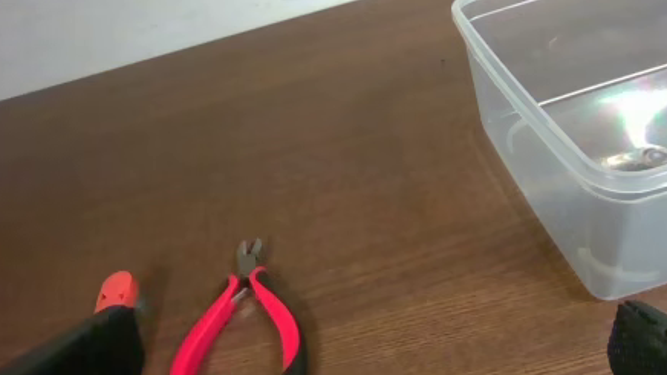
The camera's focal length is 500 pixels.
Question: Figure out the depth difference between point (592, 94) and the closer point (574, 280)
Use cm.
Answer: approximately 9.4 cm

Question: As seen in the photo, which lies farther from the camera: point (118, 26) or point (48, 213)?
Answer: point (118, 26)

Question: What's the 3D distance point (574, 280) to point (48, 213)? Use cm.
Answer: approximately 41.1 cm

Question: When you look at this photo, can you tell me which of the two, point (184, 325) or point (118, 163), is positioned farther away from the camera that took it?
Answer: point (118, 163)

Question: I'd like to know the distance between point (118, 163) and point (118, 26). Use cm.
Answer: approximately 21.9 cm

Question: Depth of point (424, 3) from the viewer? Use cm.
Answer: approximately 53.2 cm

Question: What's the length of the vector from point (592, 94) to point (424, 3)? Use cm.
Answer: approximately 24.4 cm

